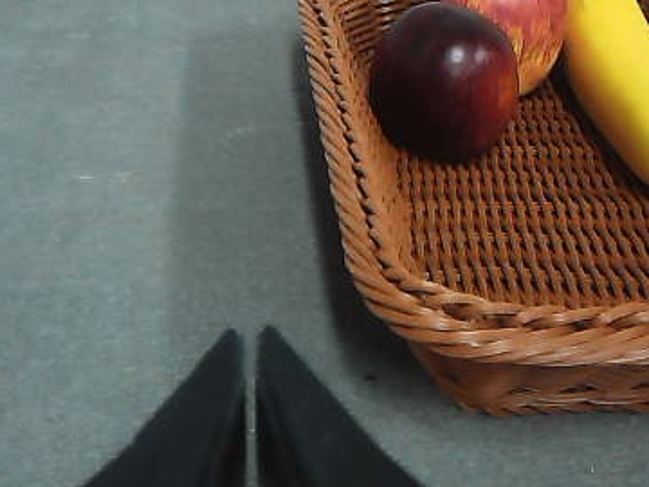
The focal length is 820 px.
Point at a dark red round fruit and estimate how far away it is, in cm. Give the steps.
Position in the image: (444, 73)
Endpoints: (421, 154), (469, 10)
Size in pixels = sqrt((469 - 421)^2 + (154 - 10)^2) = 152 px
True size: about 6.3 cm
Distance from the camera = focal length * true size / size in pixels = 820 * 6.3 / 152 = 34.0 cm
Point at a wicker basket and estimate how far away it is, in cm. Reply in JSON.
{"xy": [545, 282], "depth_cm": 29.7}
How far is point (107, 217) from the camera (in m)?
0.341
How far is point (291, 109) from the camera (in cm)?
42.0
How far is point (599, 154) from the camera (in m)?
0.365
